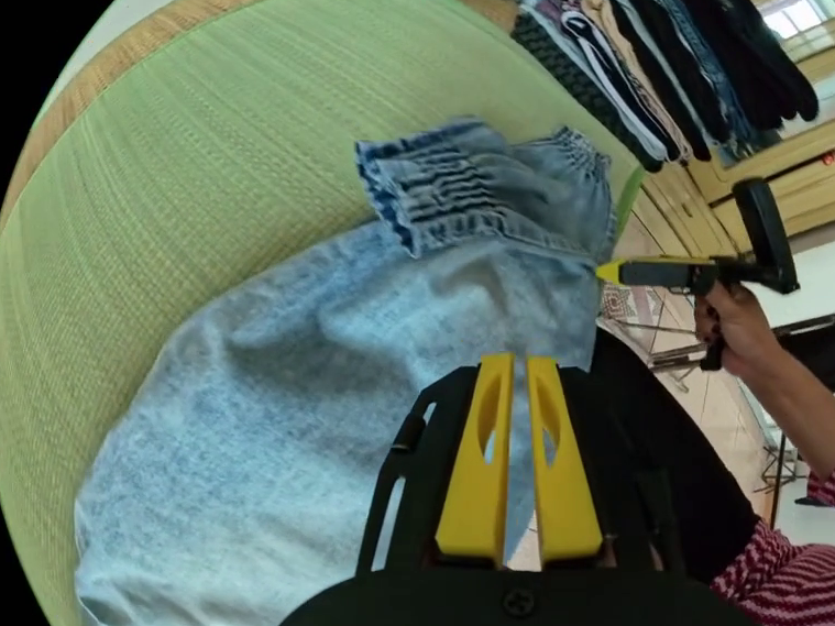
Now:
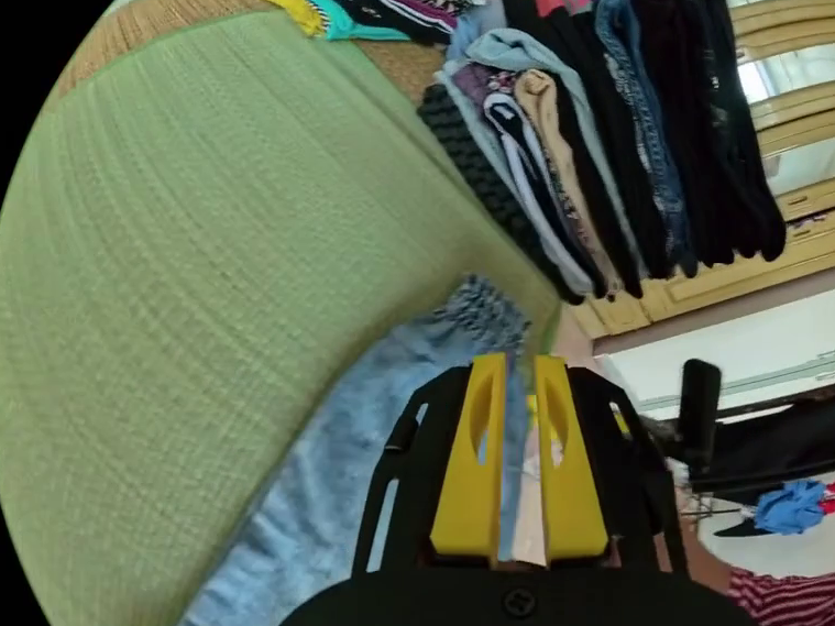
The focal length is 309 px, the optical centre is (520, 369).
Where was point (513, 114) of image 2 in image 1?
[584, 24]
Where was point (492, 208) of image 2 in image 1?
[577, 93]
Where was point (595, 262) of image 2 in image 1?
[666, 129]
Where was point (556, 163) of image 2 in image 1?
[621, 53]
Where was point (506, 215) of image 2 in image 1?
[589, 97]
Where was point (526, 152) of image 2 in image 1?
[598, 48]
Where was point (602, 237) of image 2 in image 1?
[667, 107]
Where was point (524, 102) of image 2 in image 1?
[589, 15]
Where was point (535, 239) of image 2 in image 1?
[615, 114]
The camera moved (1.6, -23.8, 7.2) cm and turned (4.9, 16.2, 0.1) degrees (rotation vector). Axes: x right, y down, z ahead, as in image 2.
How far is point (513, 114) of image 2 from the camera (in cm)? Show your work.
Same point in image 1: (584, 24)
Lens distortion: too large to triangulate
Depth: about 30.4 cm
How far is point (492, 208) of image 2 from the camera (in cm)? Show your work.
Same point in image 1: (577, 93)
Lens distortion: too large to triangulate
Depth: about 41.7 cm
